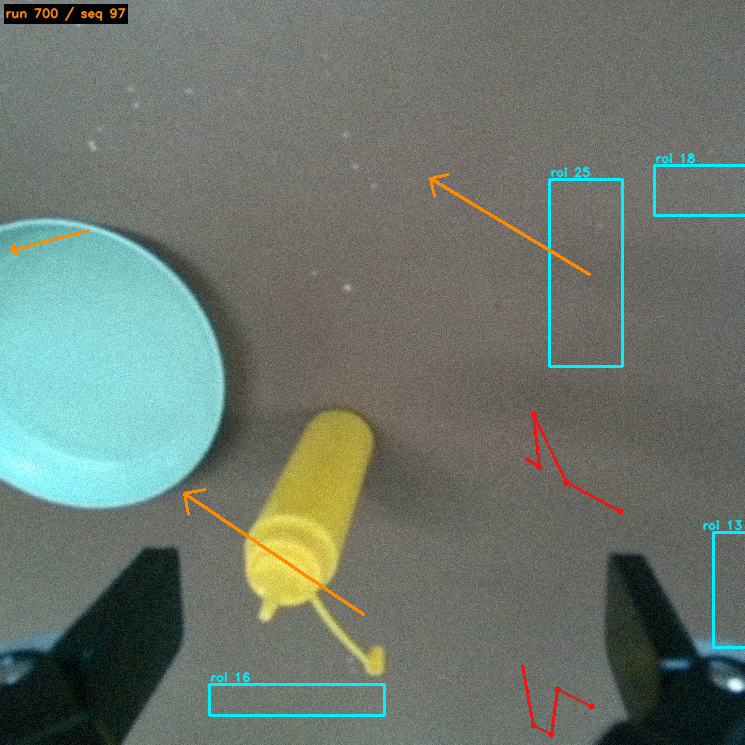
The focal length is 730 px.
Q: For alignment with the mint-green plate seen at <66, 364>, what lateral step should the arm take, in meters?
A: Left: 0.243 m
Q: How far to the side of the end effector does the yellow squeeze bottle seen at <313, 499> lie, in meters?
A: Left: 0.059 m
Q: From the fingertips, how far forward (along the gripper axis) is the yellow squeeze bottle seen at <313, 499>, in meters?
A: Approx. 0.218 m
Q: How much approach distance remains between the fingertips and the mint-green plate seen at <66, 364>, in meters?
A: Approx. 0.326 m
